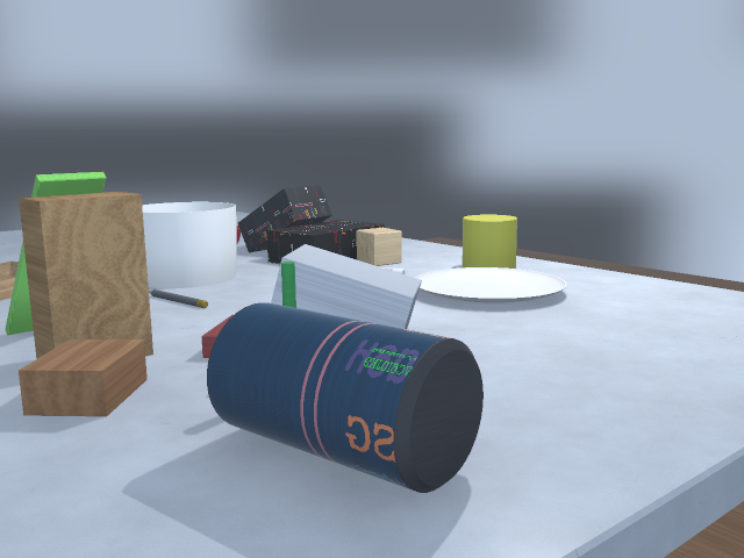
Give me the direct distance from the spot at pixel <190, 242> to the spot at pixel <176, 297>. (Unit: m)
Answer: 0.077
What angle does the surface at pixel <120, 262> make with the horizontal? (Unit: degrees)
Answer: 90
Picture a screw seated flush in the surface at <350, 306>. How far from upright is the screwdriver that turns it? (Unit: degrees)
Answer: 90
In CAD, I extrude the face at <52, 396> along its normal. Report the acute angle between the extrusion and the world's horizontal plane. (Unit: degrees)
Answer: 0
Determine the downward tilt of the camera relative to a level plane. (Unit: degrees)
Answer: 12
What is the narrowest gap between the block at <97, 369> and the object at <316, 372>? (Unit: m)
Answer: 0.073
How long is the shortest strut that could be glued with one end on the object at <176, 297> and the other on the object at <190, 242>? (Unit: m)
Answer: 0.030
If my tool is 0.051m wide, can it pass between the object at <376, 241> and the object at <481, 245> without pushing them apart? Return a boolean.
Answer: True
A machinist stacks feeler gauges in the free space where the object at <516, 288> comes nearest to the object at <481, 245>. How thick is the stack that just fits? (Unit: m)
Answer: 0.014
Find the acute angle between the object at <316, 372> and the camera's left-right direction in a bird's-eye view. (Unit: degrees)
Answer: 38
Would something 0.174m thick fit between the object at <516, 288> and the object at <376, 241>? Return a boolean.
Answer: False
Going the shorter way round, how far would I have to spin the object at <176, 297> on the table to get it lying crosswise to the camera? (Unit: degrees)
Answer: 40
